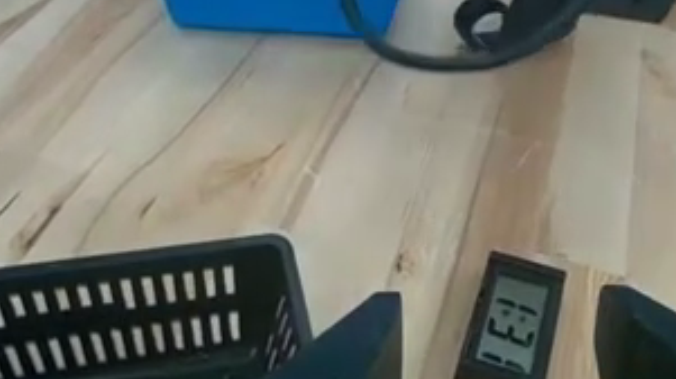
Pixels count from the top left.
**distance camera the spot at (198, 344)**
28.5 cm.

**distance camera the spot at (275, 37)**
44.8 cm.

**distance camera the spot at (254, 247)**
26.2 cm.

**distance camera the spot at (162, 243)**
33.3 cm.

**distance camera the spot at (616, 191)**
36.6 cm.

